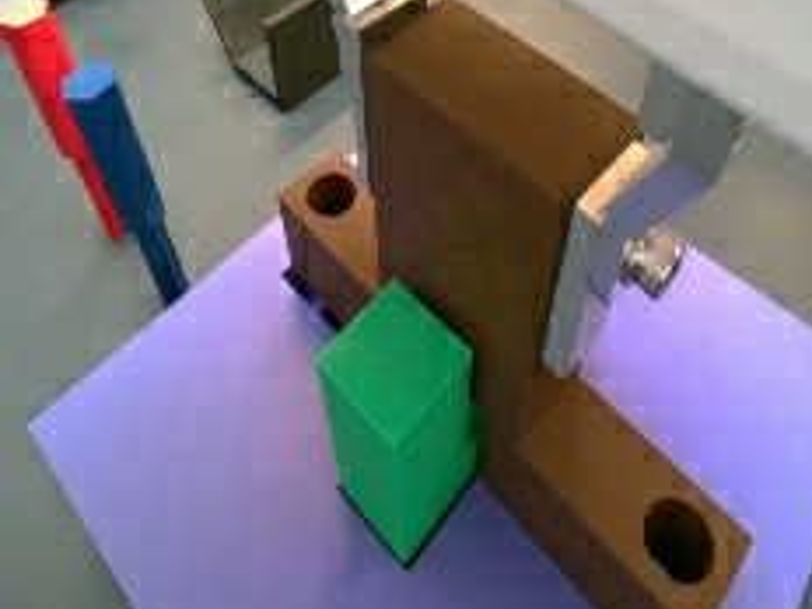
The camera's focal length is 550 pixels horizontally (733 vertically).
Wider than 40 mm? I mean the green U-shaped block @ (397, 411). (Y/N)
Y
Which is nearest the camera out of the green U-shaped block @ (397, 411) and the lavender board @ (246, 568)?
the green U-shaped block
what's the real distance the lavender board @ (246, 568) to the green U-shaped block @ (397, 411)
roughly 0.074 m
